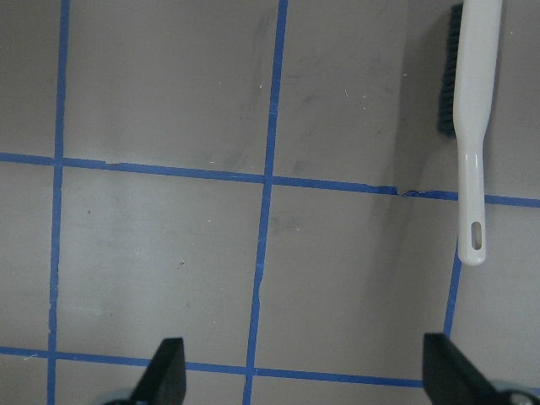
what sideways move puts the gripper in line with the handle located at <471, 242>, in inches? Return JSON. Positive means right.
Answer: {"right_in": 7.1}
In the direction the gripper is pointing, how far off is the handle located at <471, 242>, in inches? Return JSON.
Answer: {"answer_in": 8.7}
